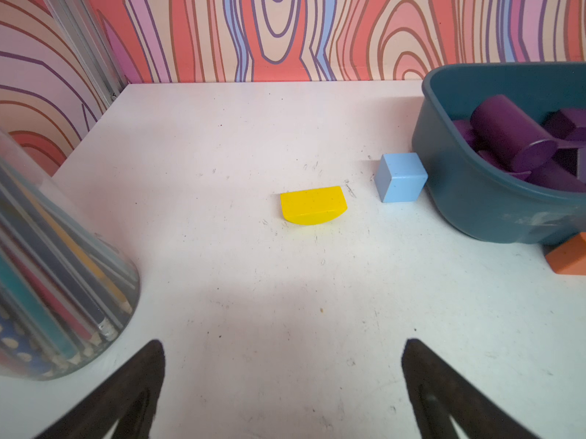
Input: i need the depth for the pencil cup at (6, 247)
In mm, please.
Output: About 97mm
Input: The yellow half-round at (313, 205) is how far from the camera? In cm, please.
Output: About 20.3cm
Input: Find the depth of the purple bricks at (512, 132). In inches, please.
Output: About 7.6in
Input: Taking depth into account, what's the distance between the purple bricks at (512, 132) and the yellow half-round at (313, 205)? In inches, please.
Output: About 6.3in
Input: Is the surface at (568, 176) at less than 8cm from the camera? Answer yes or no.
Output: No
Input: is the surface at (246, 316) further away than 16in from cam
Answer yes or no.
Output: No
